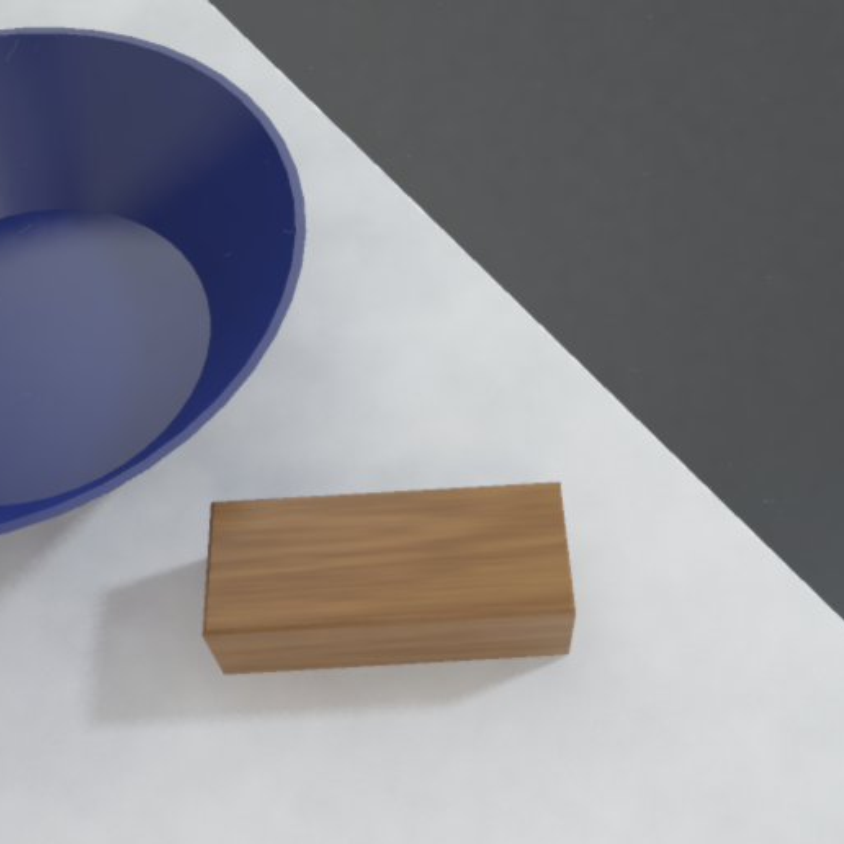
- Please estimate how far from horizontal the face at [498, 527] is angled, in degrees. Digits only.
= 0
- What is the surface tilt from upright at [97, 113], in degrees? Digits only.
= 37
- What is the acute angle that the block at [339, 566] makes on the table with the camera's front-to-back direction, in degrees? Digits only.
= 88
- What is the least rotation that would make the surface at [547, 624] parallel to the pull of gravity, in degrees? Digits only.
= 1
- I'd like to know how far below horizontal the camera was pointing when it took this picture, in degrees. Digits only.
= 57
